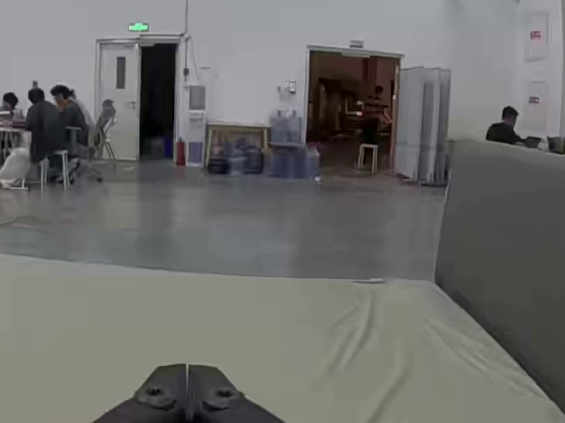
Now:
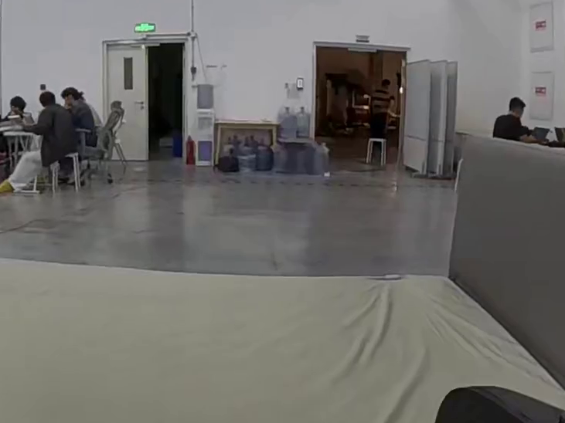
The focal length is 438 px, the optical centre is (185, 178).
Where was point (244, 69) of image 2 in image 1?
[237, 72]
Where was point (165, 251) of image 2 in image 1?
[151, 250]
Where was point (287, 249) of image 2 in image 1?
[275, 251]
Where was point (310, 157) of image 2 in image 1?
[300, 160]
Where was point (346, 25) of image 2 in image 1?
[340, 30]
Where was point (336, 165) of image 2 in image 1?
[327, 170]
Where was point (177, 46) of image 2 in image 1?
[170, 47]
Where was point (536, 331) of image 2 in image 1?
[524, 337]
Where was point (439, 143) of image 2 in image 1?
[431, 151]
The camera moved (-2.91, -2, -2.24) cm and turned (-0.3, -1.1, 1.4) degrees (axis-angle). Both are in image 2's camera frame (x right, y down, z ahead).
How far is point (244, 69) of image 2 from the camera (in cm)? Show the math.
Match in image 1: (237, 72)
Lens distortion: small
With the camera's turn undone = (237, 72) rotated by (0.3, 1.1, -1.4) degrees = (243, 68)
Disparity in x = 243 - 244 = -1 px, too small to triangulate
Depth: about 697.2 cm
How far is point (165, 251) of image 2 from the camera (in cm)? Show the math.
Match in image 1: (151, 250)
Lens distortion: small
With the camera's turn undone = (151, 250) rotated by (0.3, 1.1, -1.4) degrees = (161, 248)
Disparity in x = 161 - 165 = -4 px, too small to triangulate
Depth: about 327.5 cm
